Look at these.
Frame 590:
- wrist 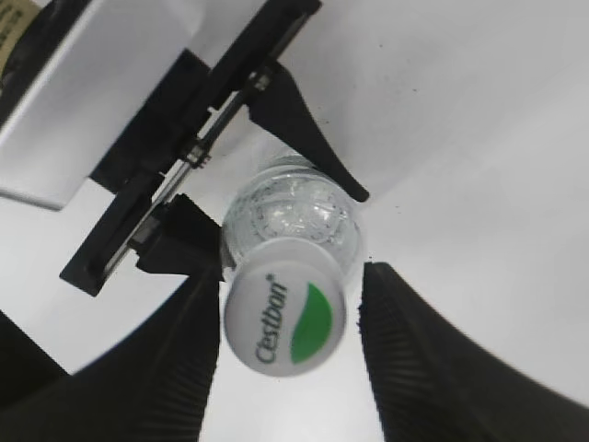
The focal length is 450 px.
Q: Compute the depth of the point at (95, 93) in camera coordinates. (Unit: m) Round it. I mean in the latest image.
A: 0.10
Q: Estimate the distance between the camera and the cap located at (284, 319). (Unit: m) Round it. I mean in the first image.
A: 0.11
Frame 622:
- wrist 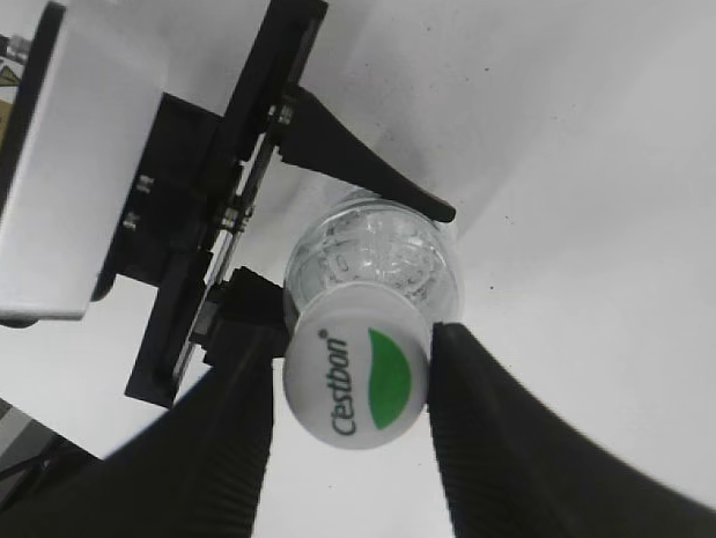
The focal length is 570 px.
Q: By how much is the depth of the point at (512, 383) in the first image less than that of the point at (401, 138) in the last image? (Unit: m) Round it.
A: 0.21
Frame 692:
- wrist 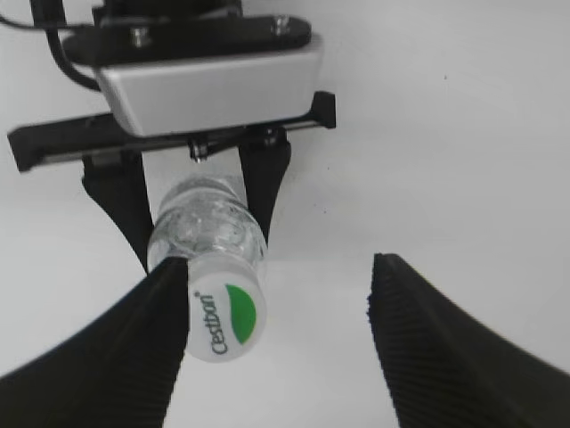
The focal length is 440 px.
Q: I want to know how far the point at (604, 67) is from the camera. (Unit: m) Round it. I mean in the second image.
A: 0.26
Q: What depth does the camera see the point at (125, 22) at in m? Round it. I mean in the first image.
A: 0.10
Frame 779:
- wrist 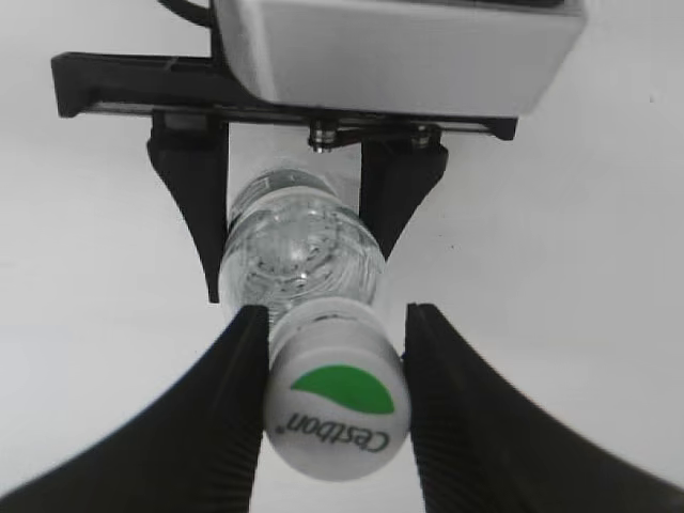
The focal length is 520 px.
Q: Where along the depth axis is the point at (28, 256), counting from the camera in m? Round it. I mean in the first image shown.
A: 0.30
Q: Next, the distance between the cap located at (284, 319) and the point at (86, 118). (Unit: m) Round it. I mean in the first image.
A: 0.07
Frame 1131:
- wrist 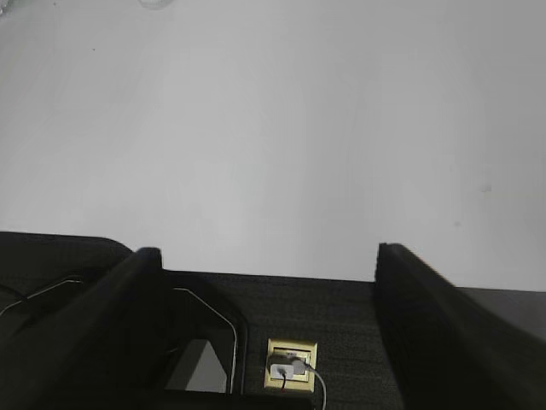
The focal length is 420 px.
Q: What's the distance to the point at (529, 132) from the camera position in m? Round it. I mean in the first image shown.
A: 0.26
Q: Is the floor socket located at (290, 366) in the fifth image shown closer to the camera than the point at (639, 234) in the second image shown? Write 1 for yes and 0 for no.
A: 0
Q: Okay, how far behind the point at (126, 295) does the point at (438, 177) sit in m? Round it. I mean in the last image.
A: 0.28
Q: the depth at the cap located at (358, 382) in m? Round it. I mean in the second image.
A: 0.11
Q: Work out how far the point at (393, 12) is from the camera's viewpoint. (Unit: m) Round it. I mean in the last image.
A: 0.39
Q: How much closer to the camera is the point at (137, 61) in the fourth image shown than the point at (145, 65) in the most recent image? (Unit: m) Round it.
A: 0.21
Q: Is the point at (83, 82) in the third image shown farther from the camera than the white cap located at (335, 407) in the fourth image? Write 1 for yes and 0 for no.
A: 1
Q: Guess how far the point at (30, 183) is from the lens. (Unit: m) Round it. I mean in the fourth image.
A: 0.26
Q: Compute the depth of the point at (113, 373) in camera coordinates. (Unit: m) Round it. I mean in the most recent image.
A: 0.09
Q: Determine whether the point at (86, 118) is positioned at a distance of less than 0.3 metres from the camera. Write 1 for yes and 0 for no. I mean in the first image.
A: 1
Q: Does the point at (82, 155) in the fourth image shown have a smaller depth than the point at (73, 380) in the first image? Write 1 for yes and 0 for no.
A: 0
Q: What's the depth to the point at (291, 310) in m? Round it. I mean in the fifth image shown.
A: 0.96
